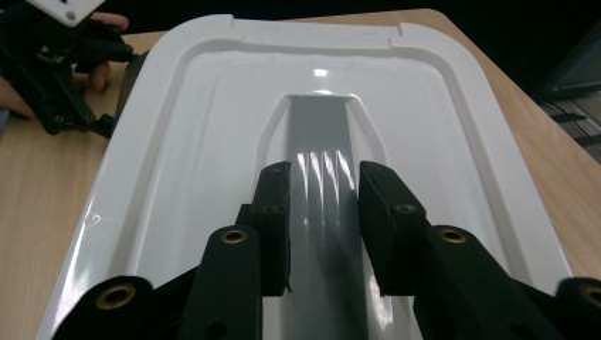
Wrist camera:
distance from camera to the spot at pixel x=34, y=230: 24.8 cm.
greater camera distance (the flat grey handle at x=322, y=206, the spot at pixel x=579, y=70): The spot at pixel x=579, y=70.
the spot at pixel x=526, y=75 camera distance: 117.0 cm.
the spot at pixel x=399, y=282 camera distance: 7.8 cm.
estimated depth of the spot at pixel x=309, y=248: 9.5 cm.
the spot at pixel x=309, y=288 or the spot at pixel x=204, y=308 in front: The spot at pixel x=204, y=308.
